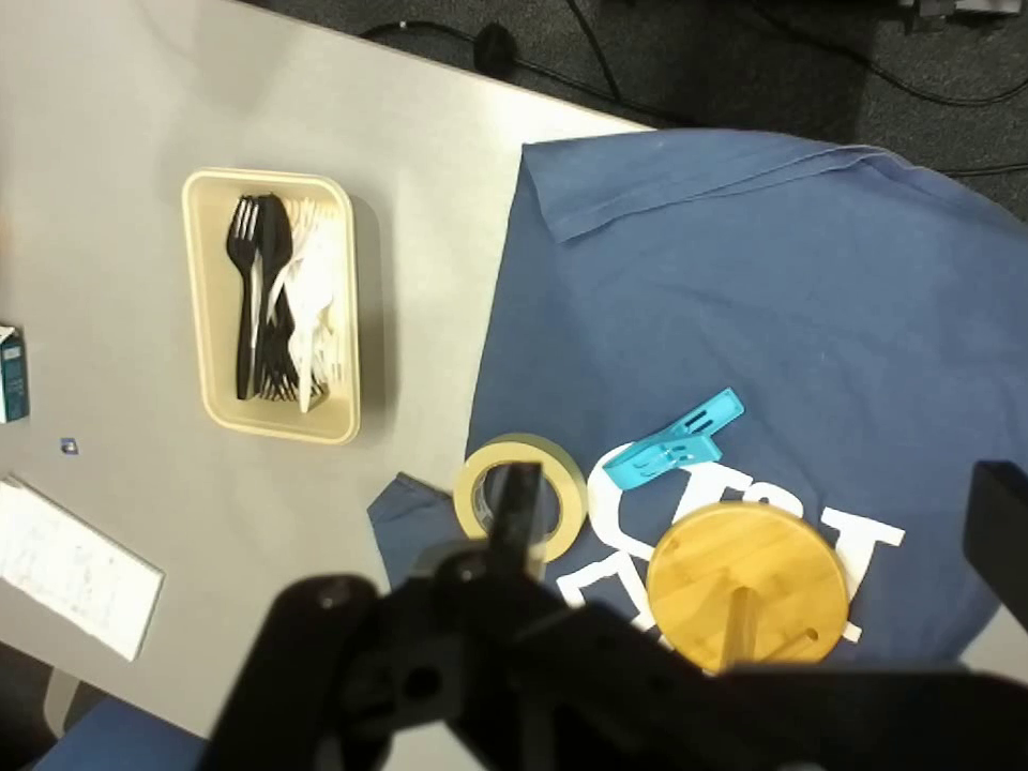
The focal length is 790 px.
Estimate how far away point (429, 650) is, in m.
0.112
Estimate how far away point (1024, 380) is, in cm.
55.8
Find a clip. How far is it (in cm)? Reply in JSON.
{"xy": [671, 442], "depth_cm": 61.6}
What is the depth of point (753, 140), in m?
0.550
